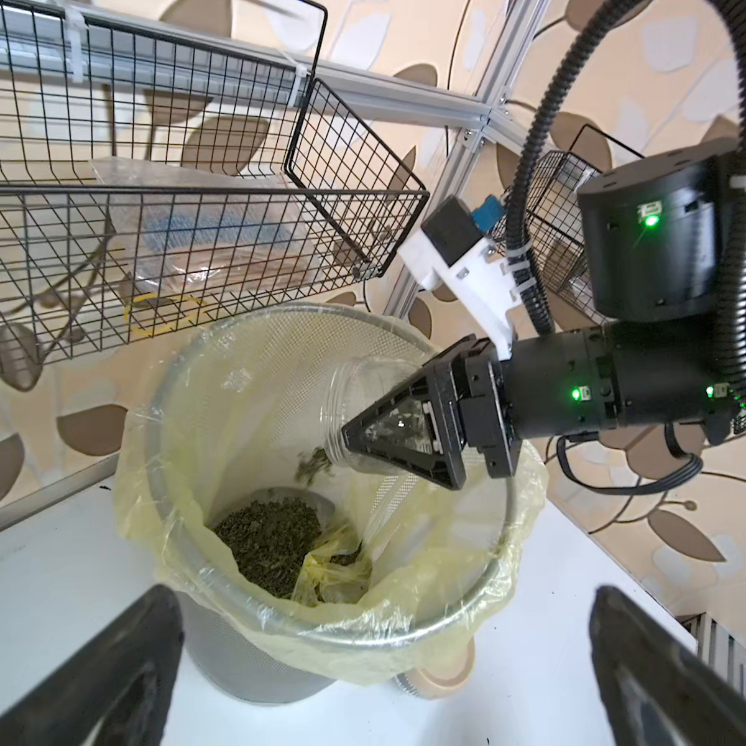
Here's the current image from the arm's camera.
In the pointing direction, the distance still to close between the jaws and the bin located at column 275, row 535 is 11 inches.
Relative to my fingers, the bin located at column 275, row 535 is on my left.
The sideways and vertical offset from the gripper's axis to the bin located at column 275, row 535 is 5 inches to the left and 11 inches down.
